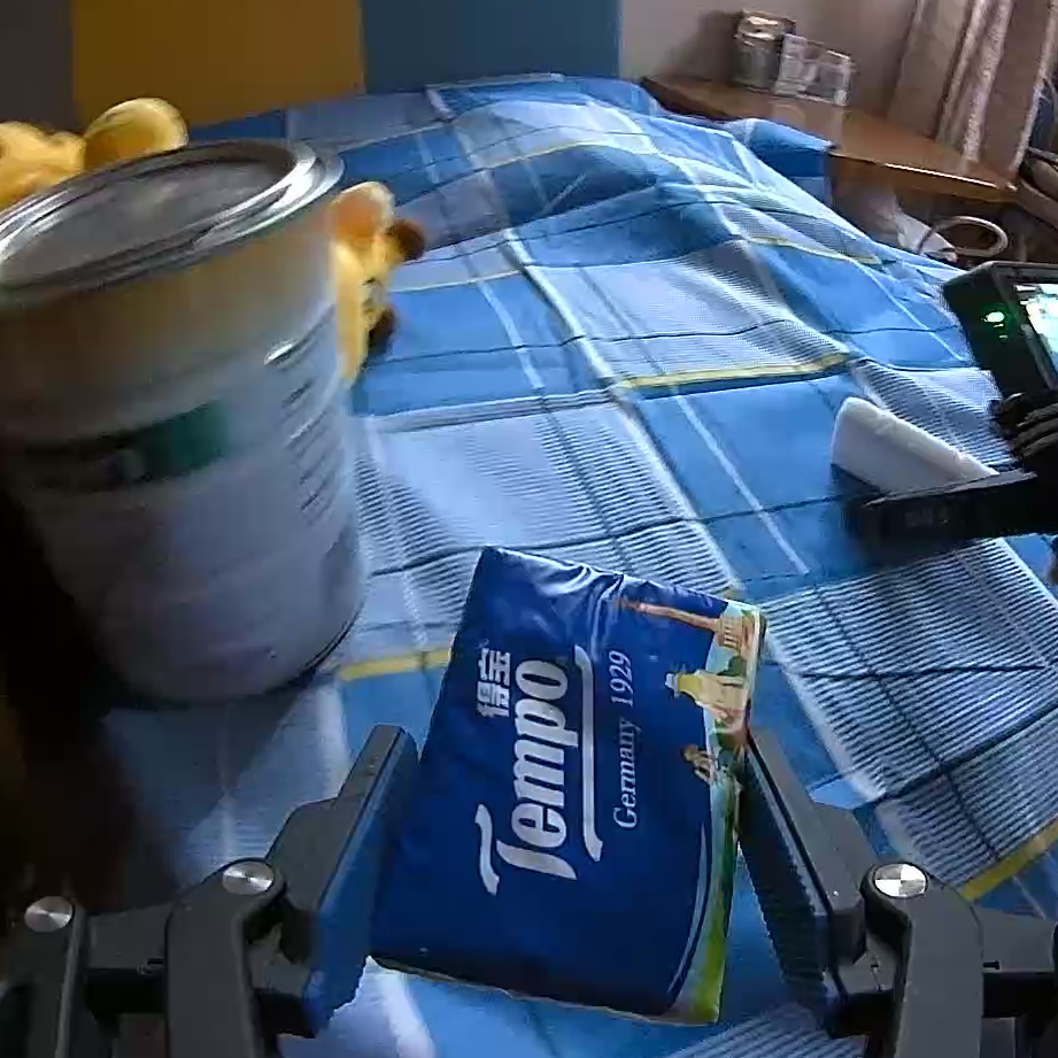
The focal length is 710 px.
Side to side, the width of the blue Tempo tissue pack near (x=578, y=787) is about five centimetres.
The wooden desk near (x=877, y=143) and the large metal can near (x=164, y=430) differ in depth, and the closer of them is the large metal can.
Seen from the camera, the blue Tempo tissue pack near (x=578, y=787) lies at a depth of eleven centimetres.
